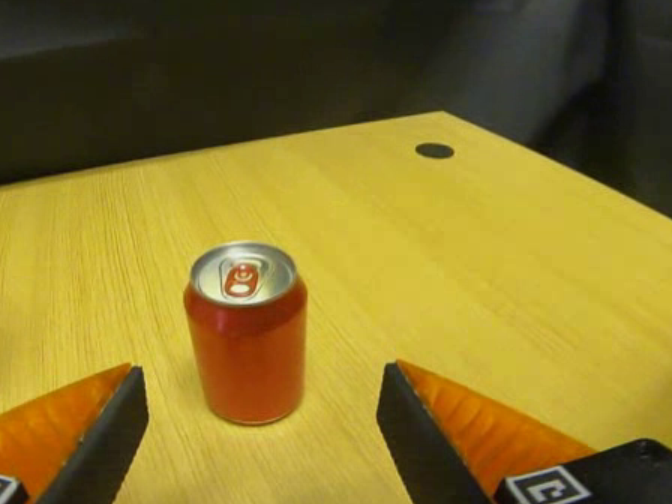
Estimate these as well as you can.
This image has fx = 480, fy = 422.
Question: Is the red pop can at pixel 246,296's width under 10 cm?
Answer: yes

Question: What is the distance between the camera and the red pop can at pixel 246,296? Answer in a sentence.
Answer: The camera sees the red pop can at pixel 246,296 at a depth of 202 mm.

